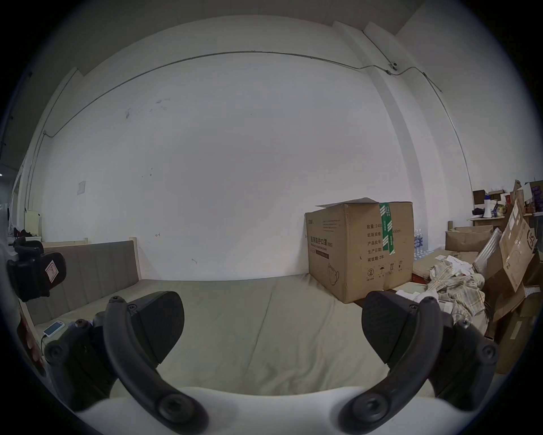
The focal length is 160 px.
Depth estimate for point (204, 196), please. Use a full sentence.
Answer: The z-distance from the camera to point (204, 196) is 1.21 m.
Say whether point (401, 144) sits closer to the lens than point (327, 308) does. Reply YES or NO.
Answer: NO
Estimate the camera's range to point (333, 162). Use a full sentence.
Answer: Point (333, 162) lies at roughly 1.35 m from the camera.
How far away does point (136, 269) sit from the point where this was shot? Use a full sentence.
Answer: Judging by eye, point (136, 269) is 1.03 m from the camera.
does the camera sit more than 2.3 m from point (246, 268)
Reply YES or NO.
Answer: NO
